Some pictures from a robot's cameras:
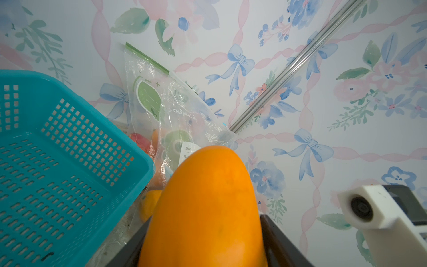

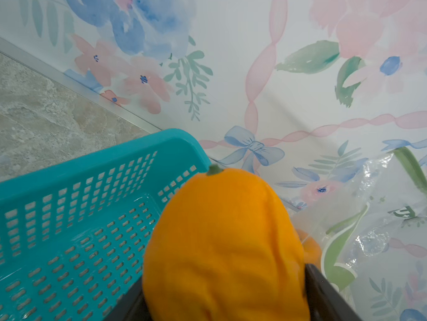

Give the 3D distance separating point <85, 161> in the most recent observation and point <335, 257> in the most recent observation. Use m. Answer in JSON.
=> {"value_m": 0.268}
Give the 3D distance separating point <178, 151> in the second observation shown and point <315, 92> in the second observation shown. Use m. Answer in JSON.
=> {"value_m": 0.241}
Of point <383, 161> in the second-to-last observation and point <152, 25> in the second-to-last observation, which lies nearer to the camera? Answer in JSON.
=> {"value": "point <152, 25> in the second-to-last observation"}
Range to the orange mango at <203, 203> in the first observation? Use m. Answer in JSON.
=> {"value_m": 0.067}
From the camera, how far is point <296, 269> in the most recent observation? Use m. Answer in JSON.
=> {"value_m": 0.070}
